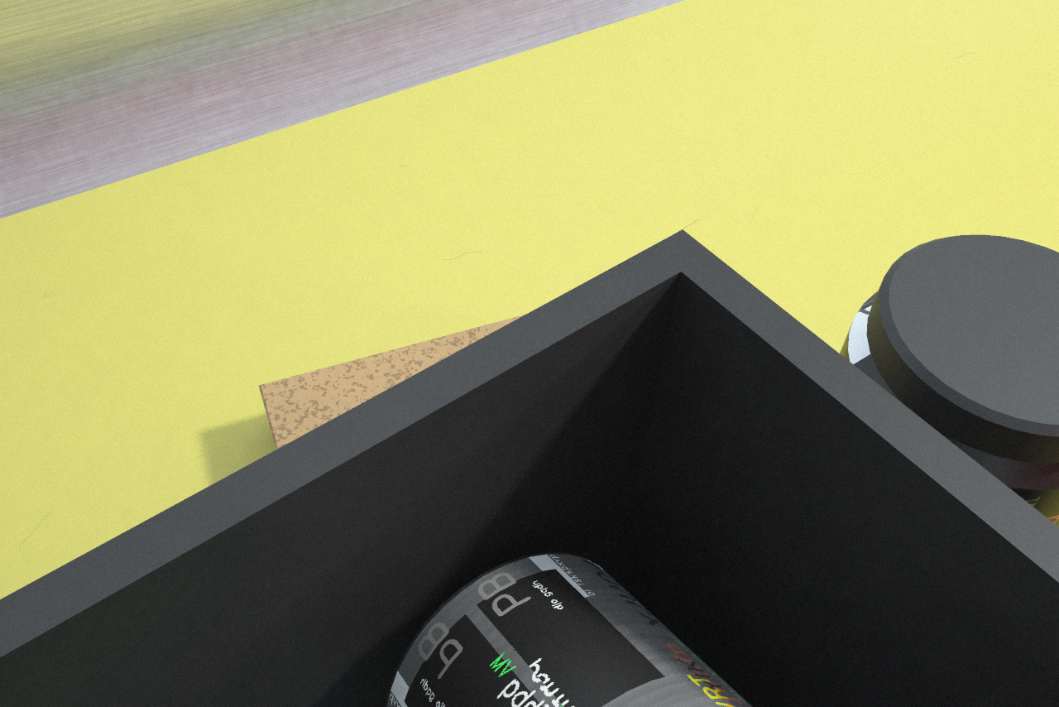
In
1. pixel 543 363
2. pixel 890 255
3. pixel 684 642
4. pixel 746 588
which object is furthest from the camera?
pixel 890 255

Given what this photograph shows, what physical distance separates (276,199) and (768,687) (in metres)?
0.328

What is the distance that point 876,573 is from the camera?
19.8cm

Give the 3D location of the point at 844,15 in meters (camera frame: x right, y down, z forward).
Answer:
(0.195, -0.209, 0.603)

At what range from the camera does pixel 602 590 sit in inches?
8.49

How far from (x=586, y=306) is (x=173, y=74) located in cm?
41.2

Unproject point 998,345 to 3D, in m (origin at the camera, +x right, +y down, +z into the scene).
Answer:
(0.119, -0.002, 0.248)

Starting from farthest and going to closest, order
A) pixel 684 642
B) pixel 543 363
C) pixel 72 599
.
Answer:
pixel 684 642 > pixel 543 363 > pixel 72 599

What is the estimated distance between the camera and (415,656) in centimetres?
21.0

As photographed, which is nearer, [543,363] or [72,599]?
[72,599]

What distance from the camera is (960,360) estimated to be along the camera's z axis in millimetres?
244

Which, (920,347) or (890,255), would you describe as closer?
(920,347)

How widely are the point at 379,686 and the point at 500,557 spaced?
1.75 inches

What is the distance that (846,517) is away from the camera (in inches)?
7.77

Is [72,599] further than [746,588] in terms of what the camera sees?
No

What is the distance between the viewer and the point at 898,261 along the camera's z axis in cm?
26.8

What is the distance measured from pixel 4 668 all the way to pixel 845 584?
15.9 centimetres

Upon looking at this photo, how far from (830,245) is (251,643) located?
0.355 meters

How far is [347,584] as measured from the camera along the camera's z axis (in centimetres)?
19.9

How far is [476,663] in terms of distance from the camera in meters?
0.199

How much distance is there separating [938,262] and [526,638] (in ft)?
0.511

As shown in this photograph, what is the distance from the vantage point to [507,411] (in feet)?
0.642

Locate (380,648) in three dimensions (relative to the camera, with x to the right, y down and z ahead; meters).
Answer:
(-0.035, 0.069, 0.228)
